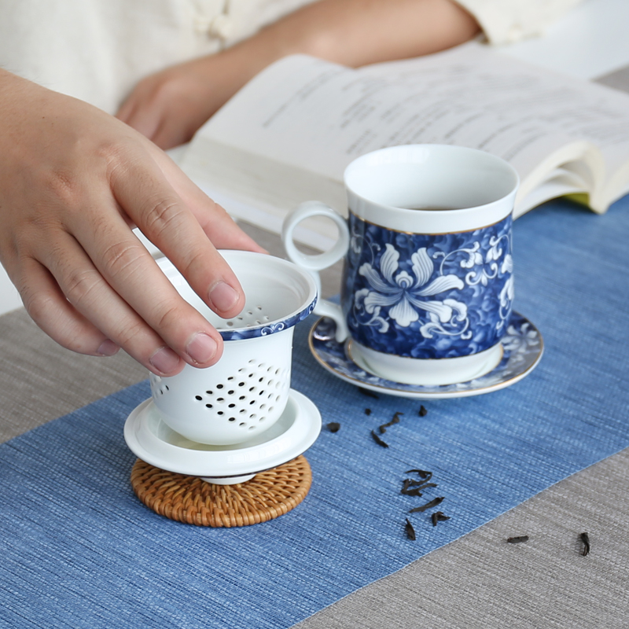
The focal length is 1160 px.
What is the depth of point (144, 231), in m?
0.504
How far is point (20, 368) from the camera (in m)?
0.618
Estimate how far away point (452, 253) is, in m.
0.573
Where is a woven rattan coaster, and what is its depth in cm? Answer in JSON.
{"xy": [222, 498], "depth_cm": 52.4}
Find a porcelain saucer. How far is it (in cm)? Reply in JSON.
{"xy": [494, 380], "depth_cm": 59.7}
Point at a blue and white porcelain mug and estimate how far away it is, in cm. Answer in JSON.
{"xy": [421, 263], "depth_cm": 57.5}
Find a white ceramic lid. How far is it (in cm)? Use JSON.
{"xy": [223, 457], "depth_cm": 51.0}
